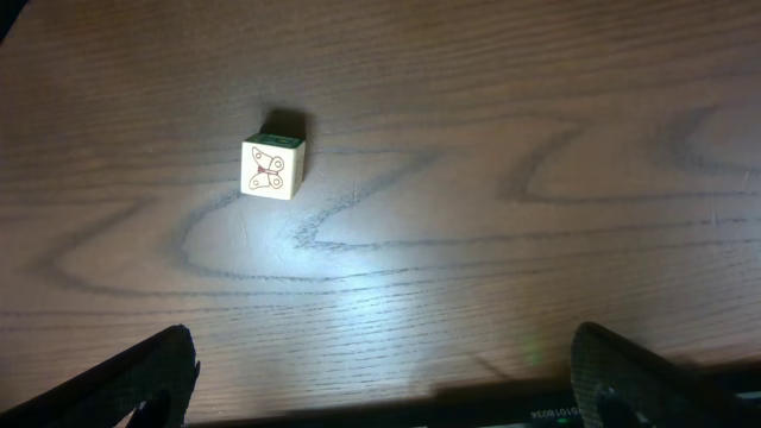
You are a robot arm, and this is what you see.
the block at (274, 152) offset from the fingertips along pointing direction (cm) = 13
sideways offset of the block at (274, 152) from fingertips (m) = left by 0.06
